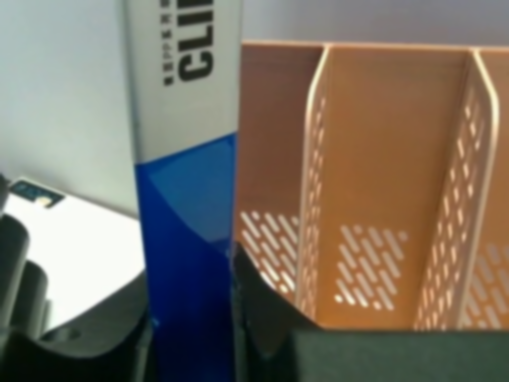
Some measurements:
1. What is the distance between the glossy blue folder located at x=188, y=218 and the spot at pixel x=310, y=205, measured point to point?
19.6 cm
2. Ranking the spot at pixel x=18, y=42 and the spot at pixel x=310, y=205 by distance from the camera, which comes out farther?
the spot at pixel x=18, y=42
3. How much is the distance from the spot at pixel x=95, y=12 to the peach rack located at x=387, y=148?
34.1 cm
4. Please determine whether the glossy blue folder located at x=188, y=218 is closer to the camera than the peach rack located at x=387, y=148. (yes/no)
yes
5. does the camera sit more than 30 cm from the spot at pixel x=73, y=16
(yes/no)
yes
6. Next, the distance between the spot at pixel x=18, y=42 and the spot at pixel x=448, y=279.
54.2 cm
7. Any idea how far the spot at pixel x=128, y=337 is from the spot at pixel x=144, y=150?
3.1 cm
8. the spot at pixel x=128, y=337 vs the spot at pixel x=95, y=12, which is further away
the spot at pixel x=95, y=12
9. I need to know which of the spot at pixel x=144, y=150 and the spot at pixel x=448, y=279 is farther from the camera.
the spot at pixel x=448, y=279
